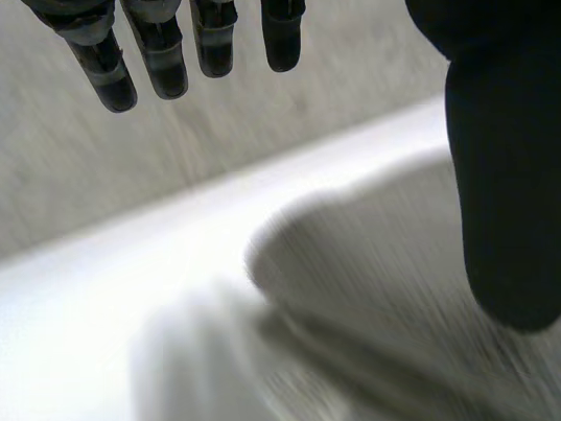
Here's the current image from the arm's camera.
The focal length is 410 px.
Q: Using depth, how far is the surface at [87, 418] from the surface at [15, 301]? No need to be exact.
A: Somewhere around 22 centimetres.
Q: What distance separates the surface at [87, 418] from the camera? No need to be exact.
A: Depth: 30 centimetres.
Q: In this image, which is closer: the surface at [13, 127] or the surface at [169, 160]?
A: Closer: the surface at [13, 127]
